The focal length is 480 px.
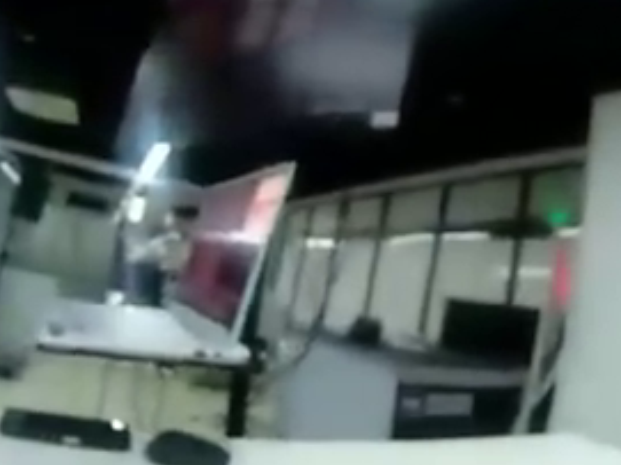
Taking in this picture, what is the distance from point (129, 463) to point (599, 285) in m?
2.67

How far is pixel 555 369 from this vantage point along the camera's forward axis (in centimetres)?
245.8

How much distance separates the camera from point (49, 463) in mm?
411

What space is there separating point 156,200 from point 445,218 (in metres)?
2.82

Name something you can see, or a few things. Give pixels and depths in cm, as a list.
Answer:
- keyboard (63, 431): 47.8 cm
- mouse (186, 452): 49.5 cm

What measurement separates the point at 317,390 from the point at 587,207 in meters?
1.92

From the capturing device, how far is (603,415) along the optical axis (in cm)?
215.7

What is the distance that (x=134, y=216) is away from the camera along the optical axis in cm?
485.9

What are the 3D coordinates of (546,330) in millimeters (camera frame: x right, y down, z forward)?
(1343, 553, 2508)

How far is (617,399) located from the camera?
2.12 metres

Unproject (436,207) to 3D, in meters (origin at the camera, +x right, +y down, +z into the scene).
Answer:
(1.174, -0.246, 4.459)

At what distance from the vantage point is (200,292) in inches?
29.29

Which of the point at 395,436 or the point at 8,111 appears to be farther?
the point at 8,111

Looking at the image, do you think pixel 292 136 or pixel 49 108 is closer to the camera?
pixel 292 136

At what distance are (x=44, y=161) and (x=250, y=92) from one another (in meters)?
4.78

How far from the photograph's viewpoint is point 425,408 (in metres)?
2.13

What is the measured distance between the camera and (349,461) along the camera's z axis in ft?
2.07

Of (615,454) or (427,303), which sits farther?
(427,303)
